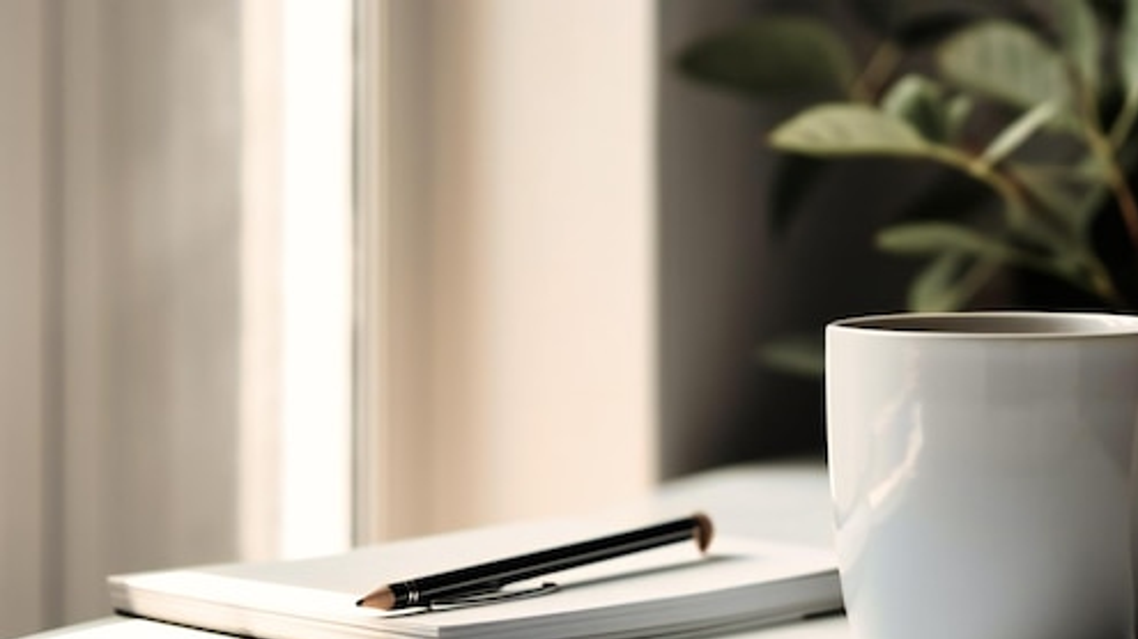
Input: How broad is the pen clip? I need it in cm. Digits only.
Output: 0.3
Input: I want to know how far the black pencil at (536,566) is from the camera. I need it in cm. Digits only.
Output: 79.4
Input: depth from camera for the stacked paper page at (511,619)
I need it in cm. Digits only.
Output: 76.3
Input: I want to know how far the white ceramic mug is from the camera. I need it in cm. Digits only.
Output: 71.1
